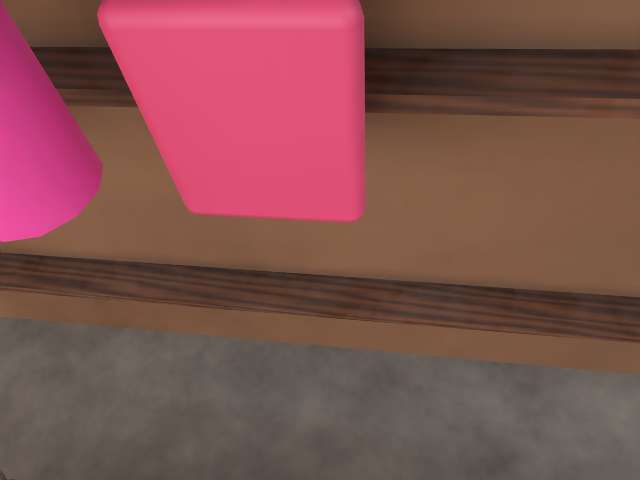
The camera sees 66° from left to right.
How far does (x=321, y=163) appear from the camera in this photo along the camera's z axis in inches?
15.78

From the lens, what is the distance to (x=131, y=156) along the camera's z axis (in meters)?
0.752

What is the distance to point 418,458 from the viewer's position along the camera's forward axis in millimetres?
1802

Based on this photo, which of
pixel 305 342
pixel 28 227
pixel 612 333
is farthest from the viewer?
pixel 305 342

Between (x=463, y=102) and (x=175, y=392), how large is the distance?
1.864 metres

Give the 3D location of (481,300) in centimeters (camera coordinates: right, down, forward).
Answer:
(30.0, 11.2, 90.7)

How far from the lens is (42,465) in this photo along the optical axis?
1895 millimetres

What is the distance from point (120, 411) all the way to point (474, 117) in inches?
75.29

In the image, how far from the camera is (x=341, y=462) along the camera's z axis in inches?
71.46

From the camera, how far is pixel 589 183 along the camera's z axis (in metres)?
0.673

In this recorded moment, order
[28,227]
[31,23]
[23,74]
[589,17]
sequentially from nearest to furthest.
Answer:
[23,74] → [28,227] → [589,17] → [31,23]

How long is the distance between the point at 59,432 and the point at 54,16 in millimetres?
1887

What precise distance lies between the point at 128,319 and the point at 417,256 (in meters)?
0.810

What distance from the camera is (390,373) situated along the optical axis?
6.547 feet

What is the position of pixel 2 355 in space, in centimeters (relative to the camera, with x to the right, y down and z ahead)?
(-141.8, 51.6, 218.5)

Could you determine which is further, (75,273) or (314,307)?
(75,273)

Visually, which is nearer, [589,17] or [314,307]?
[589,17]

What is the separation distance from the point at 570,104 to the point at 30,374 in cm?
233.6

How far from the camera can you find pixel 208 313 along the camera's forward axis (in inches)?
46.67

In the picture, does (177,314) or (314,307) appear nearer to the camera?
(314,307)

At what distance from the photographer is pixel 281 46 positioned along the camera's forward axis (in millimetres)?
317

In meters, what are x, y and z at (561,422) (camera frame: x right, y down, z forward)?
(0.906, 0.684, 1.834)

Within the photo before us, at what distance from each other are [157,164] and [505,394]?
167.3cm
